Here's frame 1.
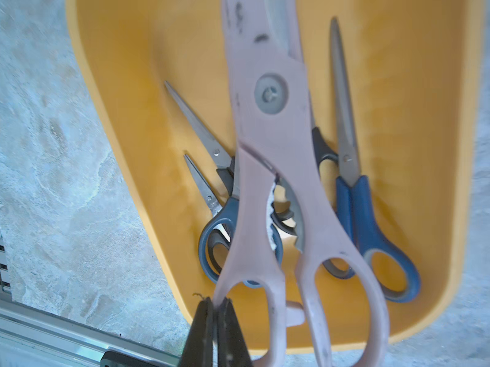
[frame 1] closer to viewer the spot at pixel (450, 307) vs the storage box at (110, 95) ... the storage box at (110, 95)
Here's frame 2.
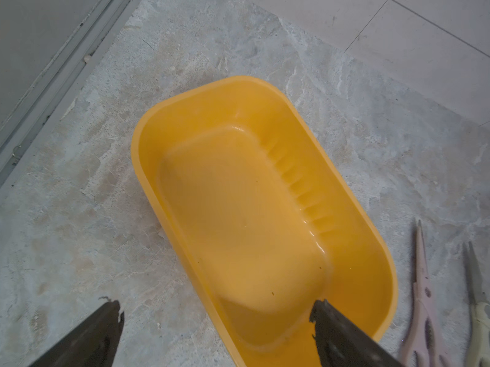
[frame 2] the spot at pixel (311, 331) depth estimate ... 8.1 in
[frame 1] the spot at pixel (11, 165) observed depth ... 6.8 in
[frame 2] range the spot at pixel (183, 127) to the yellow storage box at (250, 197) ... 4.1 in
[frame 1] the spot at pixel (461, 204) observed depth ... 4.5 in
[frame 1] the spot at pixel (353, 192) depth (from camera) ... 6.1 in
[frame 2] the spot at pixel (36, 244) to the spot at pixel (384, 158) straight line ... 17.3 in
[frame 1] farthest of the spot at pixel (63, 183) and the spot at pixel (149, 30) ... the spot at pixel (63, 183)
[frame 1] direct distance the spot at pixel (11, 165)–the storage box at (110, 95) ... 6.7 in
